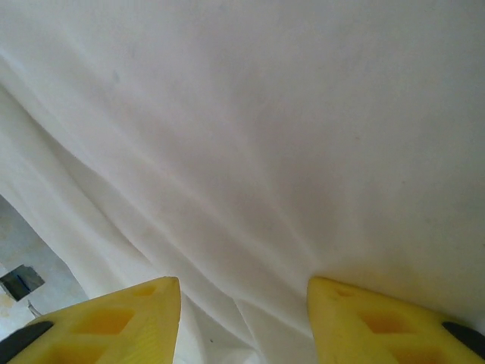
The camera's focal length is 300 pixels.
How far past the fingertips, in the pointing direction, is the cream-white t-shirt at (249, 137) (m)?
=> Around 0.008 metres.
